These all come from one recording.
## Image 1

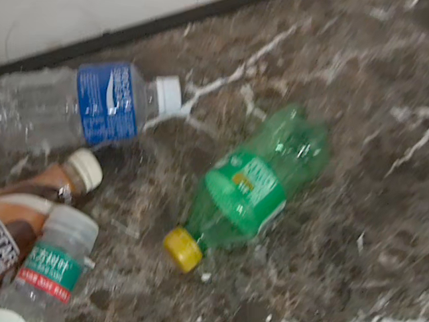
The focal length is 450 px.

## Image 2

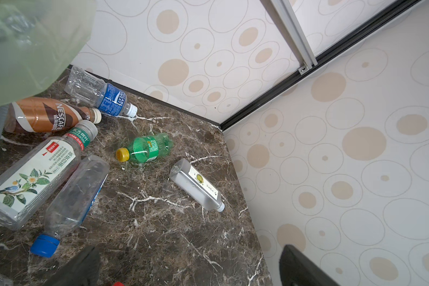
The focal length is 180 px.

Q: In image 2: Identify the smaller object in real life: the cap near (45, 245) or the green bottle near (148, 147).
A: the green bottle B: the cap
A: B: the cap
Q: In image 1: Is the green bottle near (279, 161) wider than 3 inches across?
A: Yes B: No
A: B: No
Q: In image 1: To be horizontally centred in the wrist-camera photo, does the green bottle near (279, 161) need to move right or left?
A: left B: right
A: A: left
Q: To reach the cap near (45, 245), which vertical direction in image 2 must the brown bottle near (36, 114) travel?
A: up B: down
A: B: down
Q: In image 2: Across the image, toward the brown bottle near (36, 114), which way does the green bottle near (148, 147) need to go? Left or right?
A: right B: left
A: B: left
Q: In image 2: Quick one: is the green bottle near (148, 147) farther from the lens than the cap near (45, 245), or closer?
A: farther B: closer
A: A: farther
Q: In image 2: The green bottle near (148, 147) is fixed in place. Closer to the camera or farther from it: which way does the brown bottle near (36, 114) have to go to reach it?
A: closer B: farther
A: B: farther
